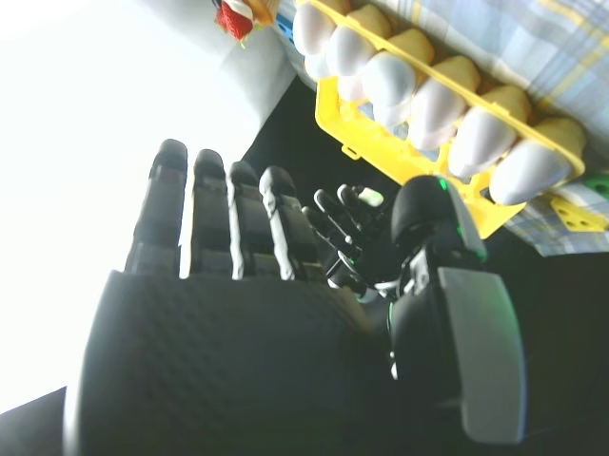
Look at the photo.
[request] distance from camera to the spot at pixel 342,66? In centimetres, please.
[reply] Roughly 28.8 centimetres from the viewpoint.
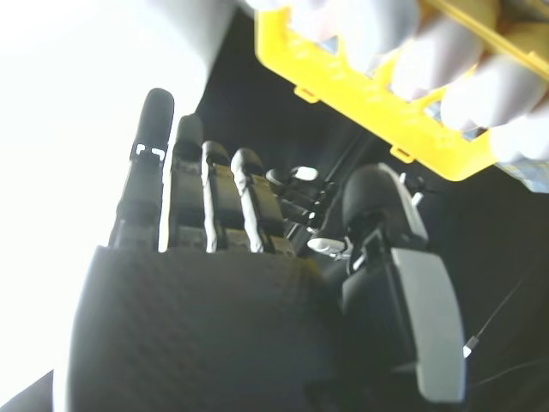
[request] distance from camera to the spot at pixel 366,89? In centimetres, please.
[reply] Roughly 32.5 centimetres from the viewpoint.
